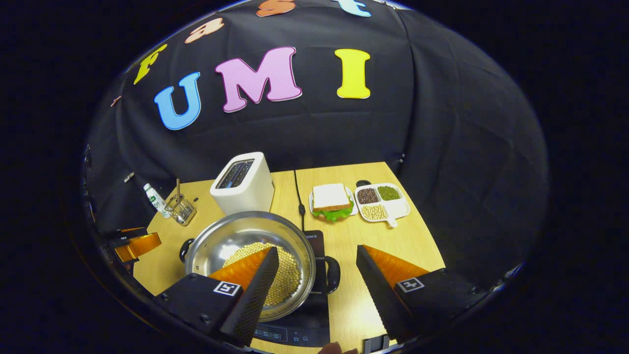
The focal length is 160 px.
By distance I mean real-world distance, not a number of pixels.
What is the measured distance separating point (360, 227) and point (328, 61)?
746 mm

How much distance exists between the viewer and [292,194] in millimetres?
576

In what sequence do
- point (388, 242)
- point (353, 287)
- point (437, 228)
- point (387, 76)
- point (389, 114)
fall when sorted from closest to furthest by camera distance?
point (353, 287) < point (388, 242) < point (387, 76) < point (389, 114) < point (437, 228)

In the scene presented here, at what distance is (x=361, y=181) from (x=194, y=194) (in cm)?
78.2

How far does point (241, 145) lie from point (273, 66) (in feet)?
1.57

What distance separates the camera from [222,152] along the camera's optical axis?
2.442 ft

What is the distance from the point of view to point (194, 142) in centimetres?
64.2

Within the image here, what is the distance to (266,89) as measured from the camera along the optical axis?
22.44 inches

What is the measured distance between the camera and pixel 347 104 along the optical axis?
0.66 metres

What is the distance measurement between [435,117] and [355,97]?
45.7 centimetres

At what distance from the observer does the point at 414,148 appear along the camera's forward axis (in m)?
0.81

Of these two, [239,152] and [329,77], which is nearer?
[329,77]

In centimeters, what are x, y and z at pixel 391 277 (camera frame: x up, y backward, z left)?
(-7.1, -7.7, -5.0)

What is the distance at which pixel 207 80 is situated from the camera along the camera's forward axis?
474 millimetres

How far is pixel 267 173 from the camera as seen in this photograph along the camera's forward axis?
533mm

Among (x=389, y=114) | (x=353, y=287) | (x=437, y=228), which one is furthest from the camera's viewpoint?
(x=437, y=228)

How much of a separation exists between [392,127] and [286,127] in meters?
0.57

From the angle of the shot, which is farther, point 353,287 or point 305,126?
point 305,126

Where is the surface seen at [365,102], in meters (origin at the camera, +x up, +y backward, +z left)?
(0.432, -0.655, -0.242)

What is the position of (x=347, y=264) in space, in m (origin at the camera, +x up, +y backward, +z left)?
(-0.229, -0.335, -0.078)

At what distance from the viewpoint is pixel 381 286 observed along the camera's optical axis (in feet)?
0.24

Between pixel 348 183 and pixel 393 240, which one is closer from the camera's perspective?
pixel 393 240

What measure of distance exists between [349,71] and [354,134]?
374 millimetres
